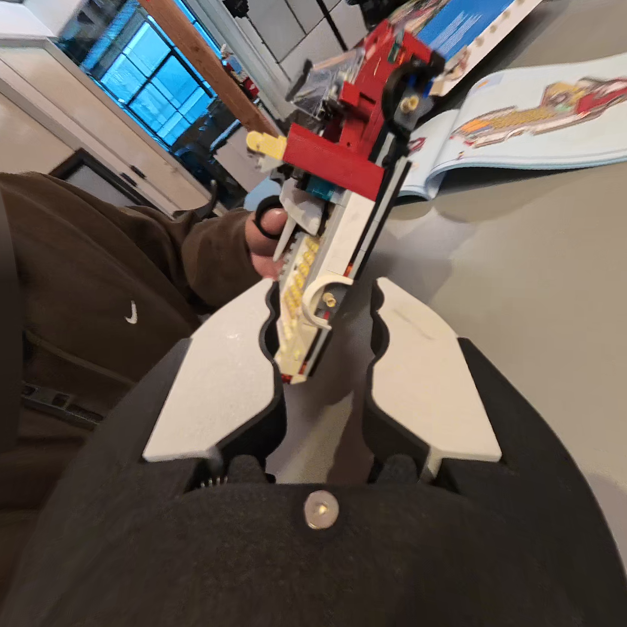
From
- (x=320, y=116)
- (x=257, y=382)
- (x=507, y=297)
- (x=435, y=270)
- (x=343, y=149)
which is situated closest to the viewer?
(x=257, y=382)

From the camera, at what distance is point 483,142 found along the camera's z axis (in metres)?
0.235

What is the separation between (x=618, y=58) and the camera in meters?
0.221

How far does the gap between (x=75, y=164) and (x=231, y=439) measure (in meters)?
0.842

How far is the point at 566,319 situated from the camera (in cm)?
15.5

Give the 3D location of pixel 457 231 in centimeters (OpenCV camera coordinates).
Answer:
(11.9, -6.8, 24.0)

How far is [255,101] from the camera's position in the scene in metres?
2.905

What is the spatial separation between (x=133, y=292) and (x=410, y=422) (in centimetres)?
33.3

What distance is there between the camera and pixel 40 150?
246.2cm

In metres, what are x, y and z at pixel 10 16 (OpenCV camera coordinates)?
(-2.708, -2.675, 2.740)

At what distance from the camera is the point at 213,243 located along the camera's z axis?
14.24 inches

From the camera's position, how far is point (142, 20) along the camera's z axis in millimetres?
3727

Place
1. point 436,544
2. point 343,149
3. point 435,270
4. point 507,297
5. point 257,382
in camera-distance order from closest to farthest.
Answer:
point 436,544 → point 257,382 → point 343,149 → point 507,297 → point 435,270

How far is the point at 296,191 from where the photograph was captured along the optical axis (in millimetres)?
180

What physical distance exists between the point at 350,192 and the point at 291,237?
74mm

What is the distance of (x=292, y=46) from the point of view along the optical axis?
4.777 meters

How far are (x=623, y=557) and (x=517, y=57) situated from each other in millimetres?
460

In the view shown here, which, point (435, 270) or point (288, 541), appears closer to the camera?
point (288, 541)

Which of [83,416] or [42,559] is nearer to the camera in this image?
[42,559]

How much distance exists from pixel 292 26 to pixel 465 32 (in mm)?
6112

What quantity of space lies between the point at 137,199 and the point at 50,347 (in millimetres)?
589

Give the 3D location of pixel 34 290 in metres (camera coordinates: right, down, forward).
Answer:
(-0.228, -0.020, 0.260)

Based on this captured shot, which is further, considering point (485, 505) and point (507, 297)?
point (507, 297)
